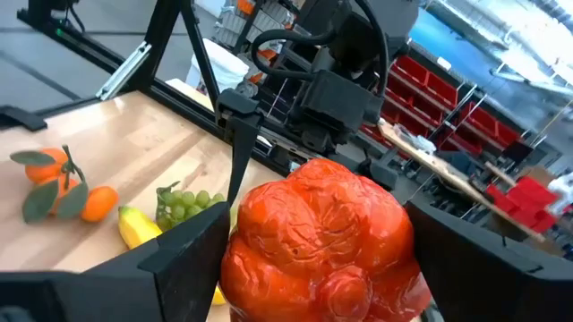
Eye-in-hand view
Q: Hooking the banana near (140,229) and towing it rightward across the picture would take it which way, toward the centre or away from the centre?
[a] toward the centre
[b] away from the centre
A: a
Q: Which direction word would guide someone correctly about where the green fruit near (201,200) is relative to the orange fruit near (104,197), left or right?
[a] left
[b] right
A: b
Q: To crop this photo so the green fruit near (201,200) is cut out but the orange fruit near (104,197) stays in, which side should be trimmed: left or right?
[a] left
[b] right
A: b
